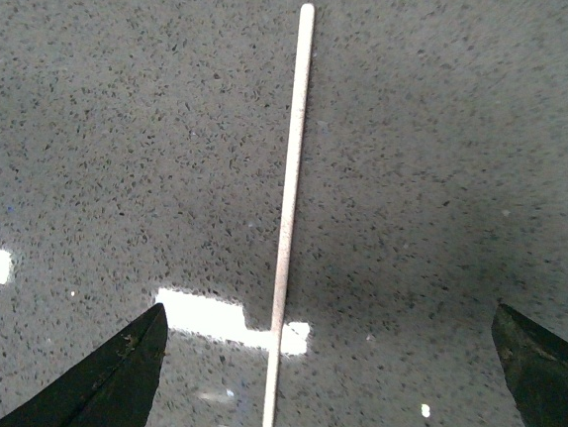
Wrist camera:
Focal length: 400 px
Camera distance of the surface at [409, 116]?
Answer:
0.199 m
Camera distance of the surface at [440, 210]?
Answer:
0.194 m
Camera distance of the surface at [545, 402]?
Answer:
0.080 m
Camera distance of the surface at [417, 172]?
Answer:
0.197 m
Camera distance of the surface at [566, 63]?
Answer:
0.192 m
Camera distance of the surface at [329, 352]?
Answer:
0.196 m
